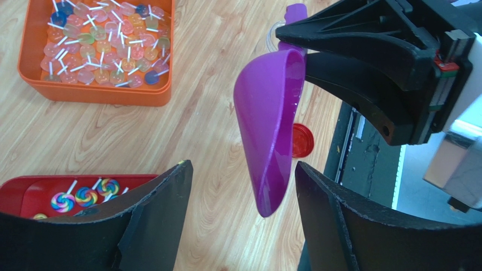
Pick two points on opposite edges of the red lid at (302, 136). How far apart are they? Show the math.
Actual size: about 5.8 cm
Opposite edges: (302, 157), (303, 125)
Apparent size = sqrt((303 - 302)^2 + (157 - 125)^2) = 32 px
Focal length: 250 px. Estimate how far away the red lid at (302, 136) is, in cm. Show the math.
Depth = focal length * actual size / apparent size = 250 * 5.8 / 32 = 45.3 cm
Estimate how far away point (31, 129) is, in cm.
33.8
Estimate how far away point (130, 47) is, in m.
0.394
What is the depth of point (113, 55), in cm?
38.5
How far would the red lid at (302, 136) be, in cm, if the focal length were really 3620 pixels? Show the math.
Depth = focal length * actual size / apparent size = 3620 * 5.8 / 32 = 656.1 cm
